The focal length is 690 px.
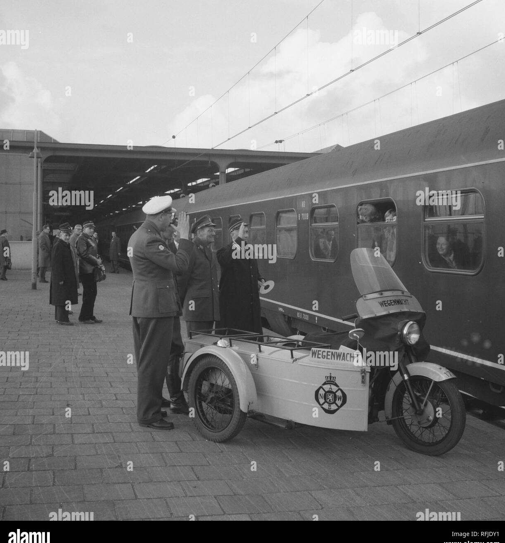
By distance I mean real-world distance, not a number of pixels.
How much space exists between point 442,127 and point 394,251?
1.47 meters

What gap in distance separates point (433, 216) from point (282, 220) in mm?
4826

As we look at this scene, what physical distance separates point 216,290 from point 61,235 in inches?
253

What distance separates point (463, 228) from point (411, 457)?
8.50 feet

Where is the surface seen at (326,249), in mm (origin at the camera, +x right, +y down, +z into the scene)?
(1060, -324, 9935)

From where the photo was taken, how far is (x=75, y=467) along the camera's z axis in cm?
465

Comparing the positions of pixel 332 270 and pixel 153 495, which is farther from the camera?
pixel 332 270

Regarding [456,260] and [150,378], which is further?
[456,260]

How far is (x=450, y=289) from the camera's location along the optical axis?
680 cm

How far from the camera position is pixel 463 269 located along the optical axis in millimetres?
6636

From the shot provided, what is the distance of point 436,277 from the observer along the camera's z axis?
7.05 meters

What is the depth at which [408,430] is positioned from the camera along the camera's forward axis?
5.21 m

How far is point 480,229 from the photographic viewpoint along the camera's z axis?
645 centimetres

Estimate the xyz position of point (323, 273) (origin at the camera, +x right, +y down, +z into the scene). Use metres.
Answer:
(1.02, 0.03, 9.99)

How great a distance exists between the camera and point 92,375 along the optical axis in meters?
7.83

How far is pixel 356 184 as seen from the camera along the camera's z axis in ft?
29.3

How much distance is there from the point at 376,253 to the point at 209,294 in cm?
174

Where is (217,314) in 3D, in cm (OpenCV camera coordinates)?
(-33, 41, 655)

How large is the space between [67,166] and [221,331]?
34.5 meters

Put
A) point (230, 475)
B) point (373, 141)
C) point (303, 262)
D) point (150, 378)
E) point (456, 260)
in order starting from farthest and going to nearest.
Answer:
1. point (303, 262)
2. point (373, 141)
3. point (456, 260)
4. point (150, 378)
5. point (230, 475)

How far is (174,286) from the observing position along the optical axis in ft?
19.1
